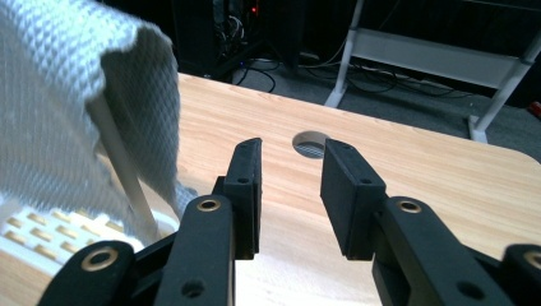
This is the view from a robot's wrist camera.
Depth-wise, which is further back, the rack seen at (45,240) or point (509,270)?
The rack seen at (45,240) is deeper.
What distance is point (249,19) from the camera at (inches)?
That's 70.2in.
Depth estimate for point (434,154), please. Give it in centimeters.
That's 31.8cm.
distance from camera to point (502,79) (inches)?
48.9in, roughly.
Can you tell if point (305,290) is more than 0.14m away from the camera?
yes
